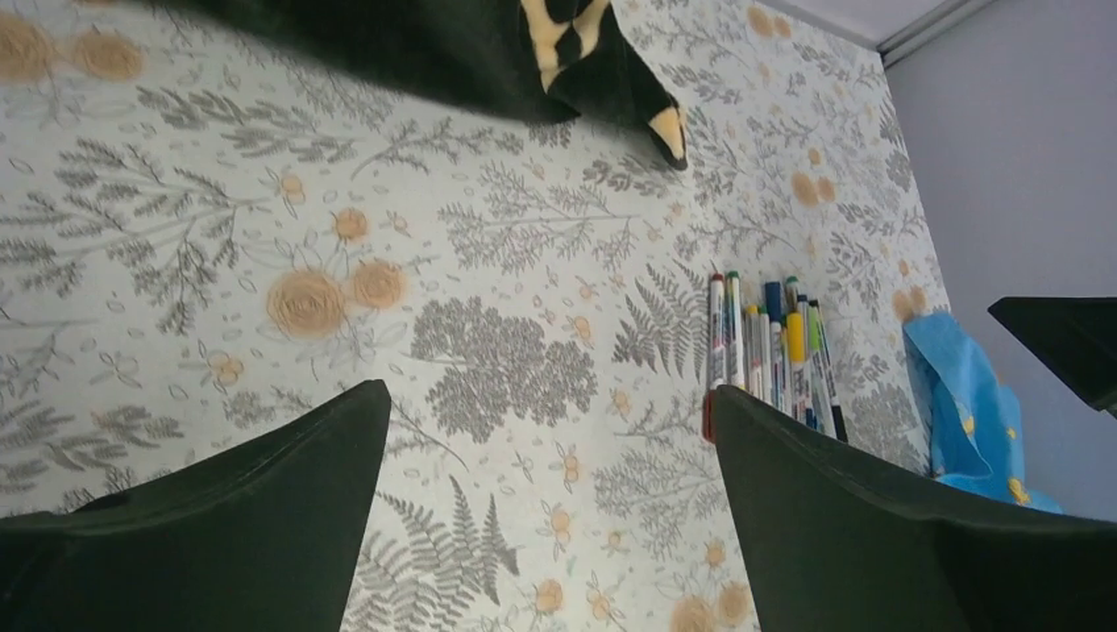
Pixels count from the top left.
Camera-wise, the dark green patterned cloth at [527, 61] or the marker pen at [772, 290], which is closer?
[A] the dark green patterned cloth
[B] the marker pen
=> [A] the dark green patterned cloth
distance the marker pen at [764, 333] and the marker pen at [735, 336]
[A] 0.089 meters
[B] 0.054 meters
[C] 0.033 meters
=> [C] 0.033 meters
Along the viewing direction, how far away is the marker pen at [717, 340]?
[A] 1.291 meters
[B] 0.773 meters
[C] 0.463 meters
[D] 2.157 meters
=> [C] 0.463 meters
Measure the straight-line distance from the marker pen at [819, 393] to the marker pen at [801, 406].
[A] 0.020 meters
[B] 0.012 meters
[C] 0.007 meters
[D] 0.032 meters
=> [D] 0.032 meters
